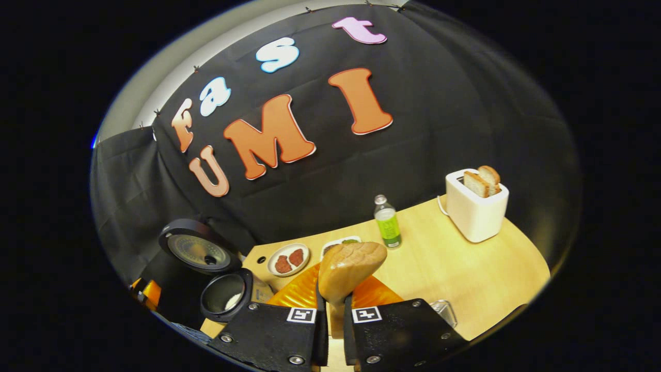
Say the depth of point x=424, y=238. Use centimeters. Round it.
45 centimeters
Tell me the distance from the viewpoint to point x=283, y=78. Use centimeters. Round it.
52 centimeters
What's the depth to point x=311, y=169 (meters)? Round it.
0.67 meters
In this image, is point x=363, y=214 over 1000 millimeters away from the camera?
nope
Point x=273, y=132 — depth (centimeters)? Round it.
61 centimeters
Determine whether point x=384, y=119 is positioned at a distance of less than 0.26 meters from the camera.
nope
